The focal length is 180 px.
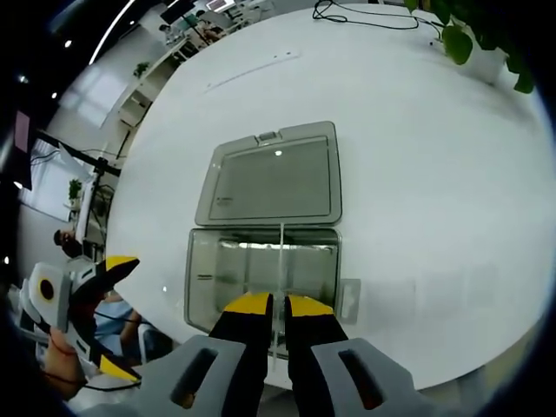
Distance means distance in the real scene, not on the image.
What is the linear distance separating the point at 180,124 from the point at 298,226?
42.6cm

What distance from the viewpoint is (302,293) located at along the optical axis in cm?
17.3

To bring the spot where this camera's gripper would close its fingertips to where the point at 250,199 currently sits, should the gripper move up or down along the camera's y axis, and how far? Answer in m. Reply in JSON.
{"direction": "up", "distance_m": 0.076}

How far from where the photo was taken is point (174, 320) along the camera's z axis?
232 millimetres

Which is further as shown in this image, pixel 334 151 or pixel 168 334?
pixel 168 334

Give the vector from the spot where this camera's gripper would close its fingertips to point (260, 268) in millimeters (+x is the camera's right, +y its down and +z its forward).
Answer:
(-25, 1, 73)

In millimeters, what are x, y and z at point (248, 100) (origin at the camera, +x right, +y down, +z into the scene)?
(-57, -210, 295)

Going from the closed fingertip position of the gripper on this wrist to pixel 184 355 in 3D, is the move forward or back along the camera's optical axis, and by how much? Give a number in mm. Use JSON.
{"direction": "back", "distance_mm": 83}

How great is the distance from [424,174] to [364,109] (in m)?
0.117

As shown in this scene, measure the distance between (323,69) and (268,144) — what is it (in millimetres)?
198

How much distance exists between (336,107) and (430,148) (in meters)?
0.137

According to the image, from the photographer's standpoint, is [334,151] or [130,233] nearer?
[334,151]

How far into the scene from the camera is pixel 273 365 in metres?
0.158

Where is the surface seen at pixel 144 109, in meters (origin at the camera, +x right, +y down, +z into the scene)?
(-3.240, -2.513, 3.034)

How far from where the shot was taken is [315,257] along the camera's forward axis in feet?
0.583

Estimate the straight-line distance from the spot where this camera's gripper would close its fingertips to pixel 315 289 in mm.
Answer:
56

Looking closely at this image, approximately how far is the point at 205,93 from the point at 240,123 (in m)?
0.236

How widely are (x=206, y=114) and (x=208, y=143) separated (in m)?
0.106

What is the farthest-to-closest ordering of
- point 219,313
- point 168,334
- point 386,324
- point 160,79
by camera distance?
1. point 160,79
2. point 168,334
3. point 219,313
4. point 386,324

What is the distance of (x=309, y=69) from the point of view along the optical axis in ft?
0.857

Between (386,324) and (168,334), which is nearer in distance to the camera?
(386,324)

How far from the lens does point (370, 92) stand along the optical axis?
20.1cm

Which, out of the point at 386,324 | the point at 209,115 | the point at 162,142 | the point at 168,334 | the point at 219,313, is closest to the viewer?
the point at 386,324

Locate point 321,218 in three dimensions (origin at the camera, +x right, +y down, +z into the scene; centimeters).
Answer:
(3.6, 0.5, 15.3)

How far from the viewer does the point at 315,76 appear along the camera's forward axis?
249 mm

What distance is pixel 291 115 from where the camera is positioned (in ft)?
0.790

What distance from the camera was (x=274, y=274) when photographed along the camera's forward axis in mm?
190
